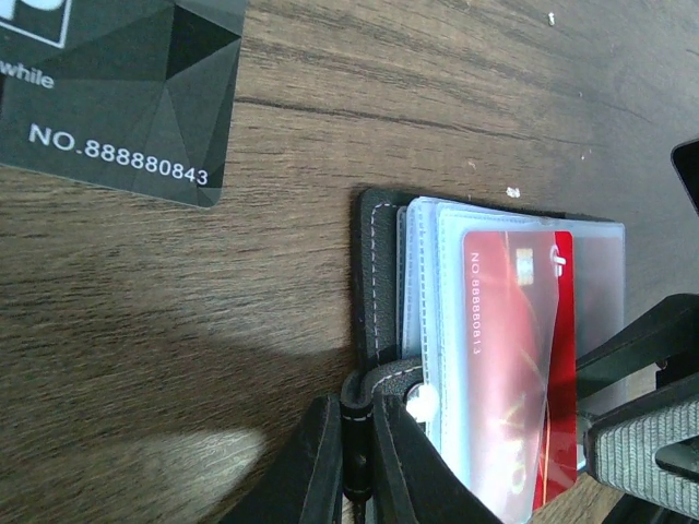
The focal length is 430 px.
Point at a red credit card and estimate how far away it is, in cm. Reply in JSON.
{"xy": [557, 477], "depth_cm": 13.3}
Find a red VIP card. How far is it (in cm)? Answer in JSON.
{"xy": [513, 266], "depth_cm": 11.9}
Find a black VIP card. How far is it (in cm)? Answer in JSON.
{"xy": [117, 87], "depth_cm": 7.1}
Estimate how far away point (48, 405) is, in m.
0.065
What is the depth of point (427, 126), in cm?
12.1
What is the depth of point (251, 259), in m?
0.087
